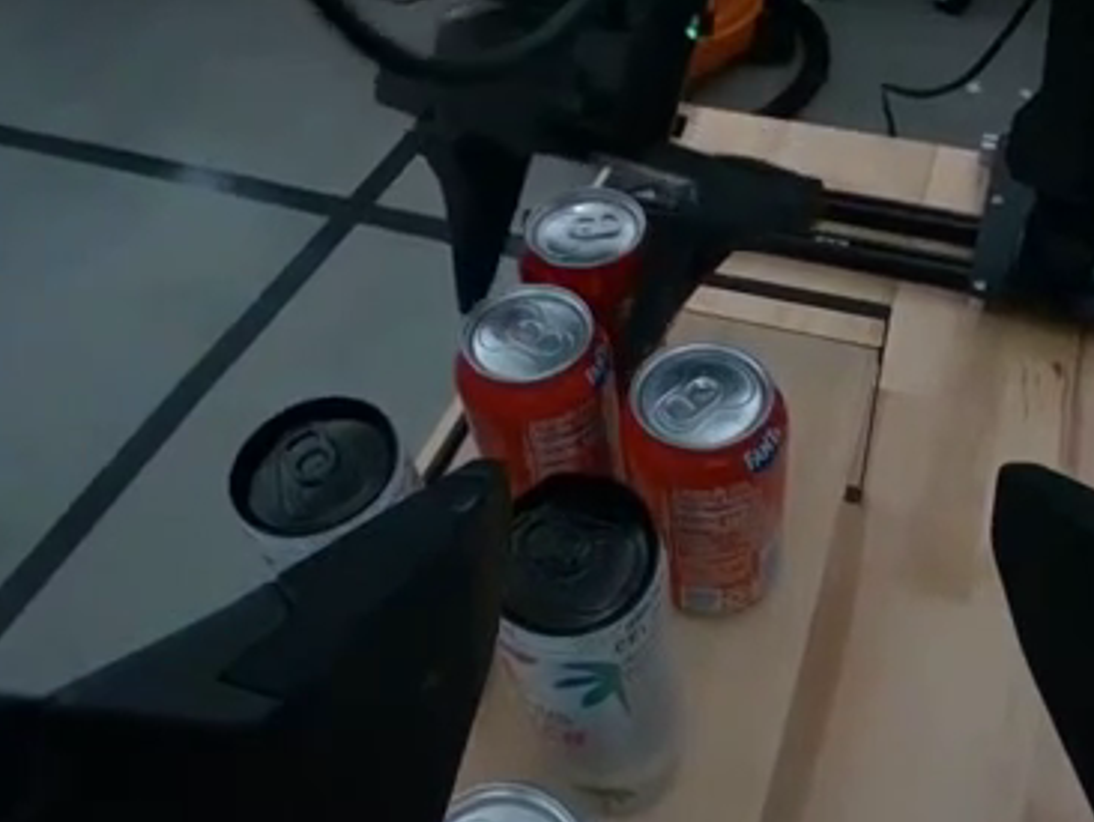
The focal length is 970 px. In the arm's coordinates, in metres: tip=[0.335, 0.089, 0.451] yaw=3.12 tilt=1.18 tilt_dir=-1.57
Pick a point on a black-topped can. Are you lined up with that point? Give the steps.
Black-topped can: pixel (324, 470)
Where the gripper would land if it went straight down: below the image
Offset right in the image: about -0.130 m
Offset up in the image: about 0.132 m
Image right, in the arm's axes = (cos(yaw), sin(yaw)) = (cos(3.12), sin(3.12)) = (-1.000, 0.022)
Image up, in the arm's axes = (-sin(yaw), cos(yaw)) = (-0.022, -1.000)
Move = offset right * image right + offset up * image up = -0.130 * (-1.000, 0.022) + 0.132 * (-0.022, -1.000) = (0.127, -0.135) m
Goal = tip + move = (0.335, 0.089) + (0.127, -0.135) = (0.462, -0.046) m
Length of the move = sqrt(0.127^2 + (-0.135)^2) = 0.185 m
Lined up (within 0.02 m)? 0.185 >= 0.02, so no
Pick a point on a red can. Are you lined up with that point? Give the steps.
Red can: pixel (536, 360)
Where the gripper would land if it went straight down: below the image
Offset right in the image: about -0.070 m
Offset up in the image: about 0.194 m
Image right, in the arm's axes = (cos(yaw), sin(yaw)) = (cos(3.12), sin(3.12)) = (-1.000, 0.022)
Image up, in the arm's axes = (-sin(yaw), cos(yaw)) = (-0.022, -1.000)
Move = offset right * image right + offset up * image up = -0.070 * (-1.000, 0.022) + 0.194 * (-0.022, -1.000) = (0.066, -0.196) m
Goal = tip + move = (0.335, 0.089) + (0.066, -0.196) = (0.401, -0.107) m
Length of the move = sqrt(0.066^2 + (-0.196)^2) = 0.207 m
Lined up (within 0.02 m)? 0.207 >= 0.02, so no
